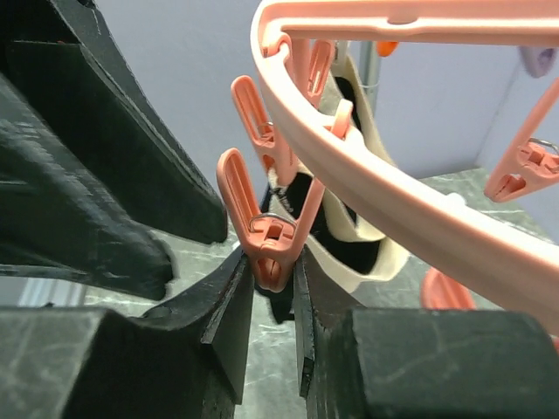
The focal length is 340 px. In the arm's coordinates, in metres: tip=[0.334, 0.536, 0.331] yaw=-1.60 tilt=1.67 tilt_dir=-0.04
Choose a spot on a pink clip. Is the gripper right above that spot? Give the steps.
Pink clip: at (265, 135)
Going straight down, the gripper lands at: (273, 250)
Offset right in the picture ≈ -0.002 m
Offset up in the picture ≈ 0.039 m
Picture right, in the arm's axes = (cos(yaw), sin(yaw)) = (cos(-1.60), sin(-1.60)) = (-0.029, -1.000)
Picture up, in the arm's axes = (-sin(yaw), cos(yaw)) = (1.000, -0.029)
Move = offset right × picture right + offset up × picture up = -0.002 × (-0.029, -1.000) + 0.039 × (1.000, -0.029) = (0.039, 0.001) m
Target = tip + move = (0.334, 0.536) + (0.039, 0.001) = (0.373, 0.537) m
Distance to move = √(0.039² + 0.001²) = 0.039 m
Lined up (within 0.02 m)? 0.039 ≥ 0.02, so no
